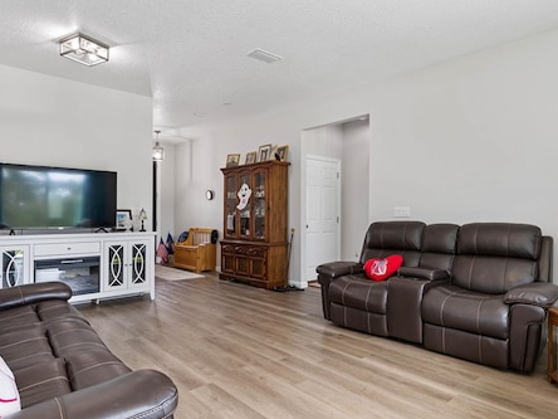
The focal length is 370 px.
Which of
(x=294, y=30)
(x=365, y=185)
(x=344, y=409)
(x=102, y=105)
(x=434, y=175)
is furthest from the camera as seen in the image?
(x=365, y=185)

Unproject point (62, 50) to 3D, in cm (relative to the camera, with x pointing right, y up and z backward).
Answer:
(-207, 151, -355)

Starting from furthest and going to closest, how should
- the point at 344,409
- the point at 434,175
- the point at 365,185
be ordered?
the point at 365,185, the point at 434,175, the point at 344,409

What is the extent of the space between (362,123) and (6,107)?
4.83 meters

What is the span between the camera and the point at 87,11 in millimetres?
3012

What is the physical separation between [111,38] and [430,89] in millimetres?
3314

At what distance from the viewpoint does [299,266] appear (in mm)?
5630

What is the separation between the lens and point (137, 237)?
15.5ft

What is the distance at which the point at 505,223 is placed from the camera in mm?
3333

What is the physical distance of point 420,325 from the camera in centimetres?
305

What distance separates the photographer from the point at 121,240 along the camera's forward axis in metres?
4.60

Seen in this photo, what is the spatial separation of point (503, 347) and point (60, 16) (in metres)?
4.25

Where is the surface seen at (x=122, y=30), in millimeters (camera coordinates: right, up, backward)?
(-1396, 1589, -3327)

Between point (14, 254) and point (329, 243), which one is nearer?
point (14, 254)

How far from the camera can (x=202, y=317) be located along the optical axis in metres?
3.94

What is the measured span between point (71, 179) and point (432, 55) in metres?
4.28

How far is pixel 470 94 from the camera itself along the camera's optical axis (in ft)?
12.6

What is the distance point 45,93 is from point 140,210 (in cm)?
180

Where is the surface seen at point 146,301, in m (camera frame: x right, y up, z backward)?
(-1.69, -1.16, -4.73)

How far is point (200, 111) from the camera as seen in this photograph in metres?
6.05

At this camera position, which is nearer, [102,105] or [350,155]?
[102,105]

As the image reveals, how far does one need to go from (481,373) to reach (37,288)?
313 cm

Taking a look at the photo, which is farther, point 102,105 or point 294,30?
point 102,105
